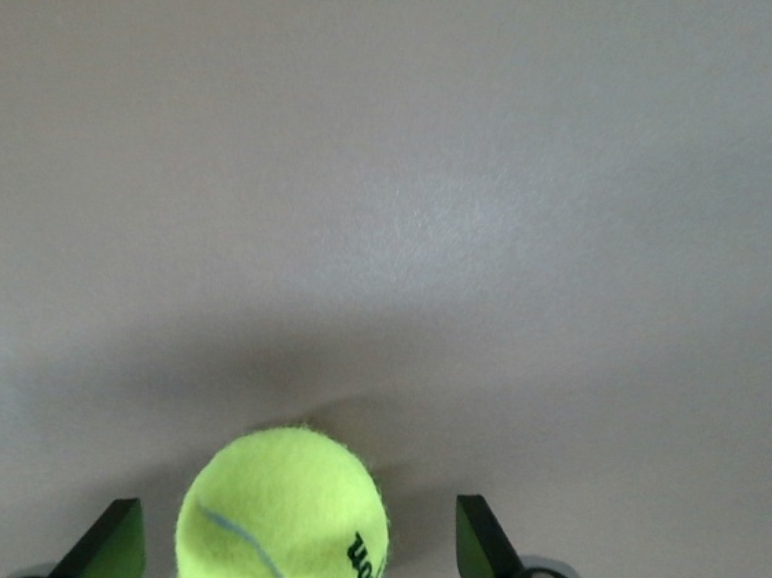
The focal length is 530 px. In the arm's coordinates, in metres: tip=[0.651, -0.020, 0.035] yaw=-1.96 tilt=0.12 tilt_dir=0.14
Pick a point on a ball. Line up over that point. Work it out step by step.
Ball: pixel (280, 534)
Going straight down, the gripper lands at: (300, 507)
Gap right in the picture ≈ -0.003 m
Gap up in the picture ≈ -0.002 m
Picture right, in the arm's axes = (cos(yaw), sin(yaw)) = (cos(-1.96), sin(-1.96)) = (-0.379, -0.925)
Picture up, in the arm's axes = (-sin(yaw), cos(yaw)) = (0.925, -0.379)
Move = gap right * picture right + gap up * picture up = -0.003 * (-0.379, -0.925) + (-0.002) * (0.925, -0.379) = (-0.001, 0.004) m
New position = tip + move = (0.651, -0.020) + (-0.001, 0.004) = (0.650, -0.016) m
Length of the move = sqrt((-0.001)^2 + 0.004^2) = 0.004 m
Lined up before moving (within 0.02 m)? 0.004 < 0.02, so yes
